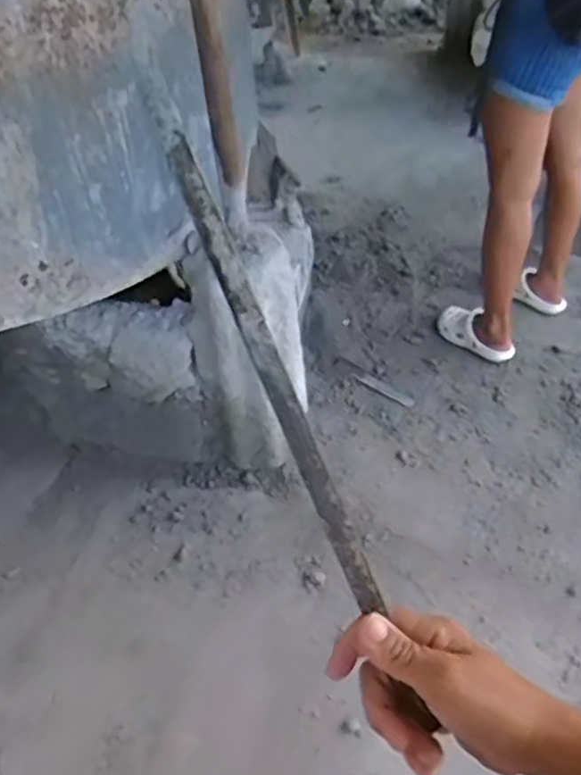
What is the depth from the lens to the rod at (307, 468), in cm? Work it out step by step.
Edge pixels: (176, 144), (426, 729)
Physical size parallel to the image plane ≈ 33.3 cm
Apparent size = √((426 - 176)² + (729 - 144)²) = 636 px
Focal length ≈ 710 px
Depth = focal length × physical size / apparent size = 710 × 33.3 / 636 = 37.2 cm
